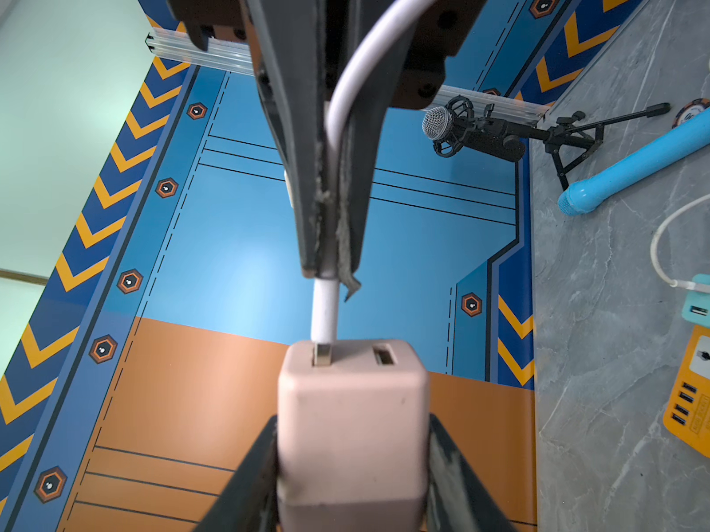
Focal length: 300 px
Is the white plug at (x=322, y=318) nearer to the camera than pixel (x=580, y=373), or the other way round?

The white plug at (x=322, y=318).

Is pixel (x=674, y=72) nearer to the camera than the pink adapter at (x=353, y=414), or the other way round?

The pink adapter at (x=353, y=414).

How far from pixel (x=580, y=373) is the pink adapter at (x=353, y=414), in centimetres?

Roughly 52.1 cm.

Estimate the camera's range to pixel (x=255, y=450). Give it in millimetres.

Roughly 76 mm.

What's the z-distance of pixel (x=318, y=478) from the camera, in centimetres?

Roughly 7.4 cm.

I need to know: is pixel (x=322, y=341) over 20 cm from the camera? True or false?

False.

